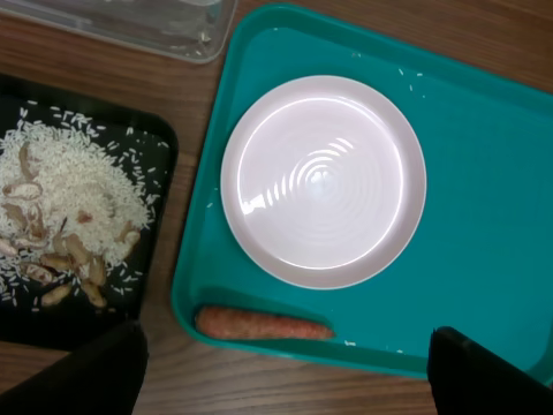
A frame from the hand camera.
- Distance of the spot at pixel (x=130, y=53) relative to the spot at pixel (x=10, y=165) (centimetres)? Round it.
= 13
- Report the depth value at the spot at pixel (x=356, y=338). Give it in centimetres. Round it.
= 36
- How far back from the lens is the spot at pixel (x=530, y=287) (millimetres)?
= 388
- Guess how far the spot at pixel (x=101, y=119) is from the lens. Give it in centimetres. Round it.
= 31
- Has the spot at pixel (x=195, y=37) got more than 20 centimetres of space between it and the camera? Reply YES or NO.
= YES.
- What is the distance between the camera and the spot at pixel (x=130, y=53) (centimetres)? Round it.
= 32
